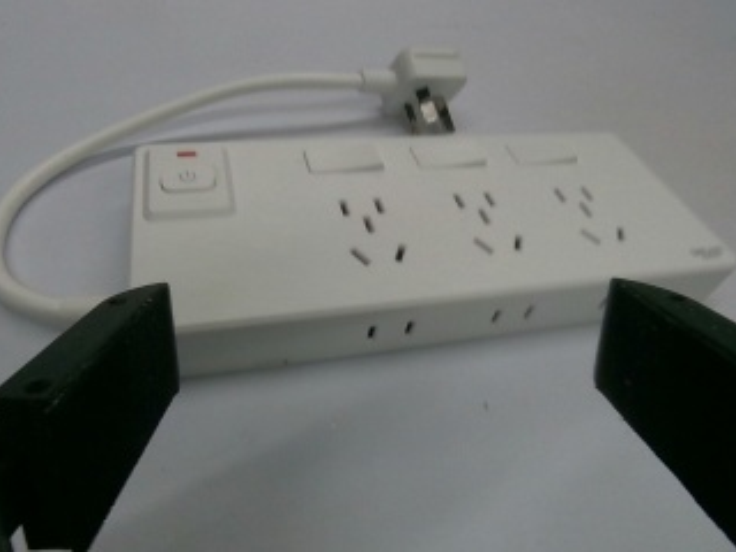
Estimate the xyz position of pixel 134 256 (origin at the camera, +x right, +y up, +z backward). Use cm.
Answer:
(-7.1, 0.6, -14.6)

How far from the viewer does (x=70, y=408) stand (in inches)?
2.46

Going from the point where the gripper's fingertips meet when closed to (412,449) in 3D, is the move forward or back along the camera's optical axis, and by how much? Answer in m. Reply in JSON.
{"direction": "forward", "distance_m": 0.035}

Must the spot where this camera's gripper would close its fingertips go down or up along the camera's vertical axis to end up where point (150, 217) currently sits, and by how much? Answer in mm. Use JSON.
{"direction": "up", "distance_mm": 26}

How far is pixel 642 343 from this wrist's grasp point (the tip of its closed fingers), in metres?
0.052

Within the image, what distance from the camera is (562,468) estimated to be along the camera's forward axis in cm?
15.3

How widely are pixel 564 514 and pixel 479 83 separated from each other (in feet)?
0.808

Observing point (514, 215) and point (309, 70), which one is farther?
point (309, 70)

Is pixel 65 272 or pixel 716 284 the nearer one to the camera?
pixel 65 272

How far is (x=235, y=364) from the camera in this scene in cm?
15.0

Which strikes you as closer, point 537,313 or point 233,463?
point 233,463

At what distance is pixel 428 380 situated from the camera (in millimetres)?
165

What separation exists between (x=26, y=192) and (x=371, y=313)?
142 mm

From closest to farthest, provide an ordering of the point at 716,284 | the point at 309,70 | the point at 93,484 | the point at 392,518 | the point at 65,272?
the point at 93,484, the point at 392,518, the point at 65,272, the point at 716,284, the point at 309,70

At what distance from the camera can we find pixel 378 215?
6.92 inches

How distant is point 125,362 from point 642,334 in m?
0.086

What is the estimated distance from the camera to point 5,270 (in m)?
0.159

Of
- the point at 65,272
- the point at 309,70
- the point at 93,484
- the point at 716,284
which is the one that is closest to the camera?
the point at 93,484

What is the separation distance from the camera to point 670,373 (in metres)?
0.083

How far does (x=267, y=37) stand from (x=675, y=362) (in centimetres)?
29.6

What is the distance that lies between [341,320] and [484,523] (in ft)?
0.224

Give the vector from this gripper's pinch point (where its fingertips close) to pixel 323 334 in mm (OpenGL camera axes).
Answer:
(-16, -10, -38)

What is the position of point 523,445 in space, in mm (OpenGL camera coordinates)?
(47, -52, -156)

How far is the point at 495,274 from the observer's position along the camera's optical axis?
0.166 meters

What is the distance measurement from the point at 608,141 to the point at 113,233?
8.55 inches

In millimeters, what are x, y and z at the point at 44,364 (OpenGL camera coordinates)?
(-44, -12, -65)

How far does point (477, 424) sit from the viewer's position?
15.8cm
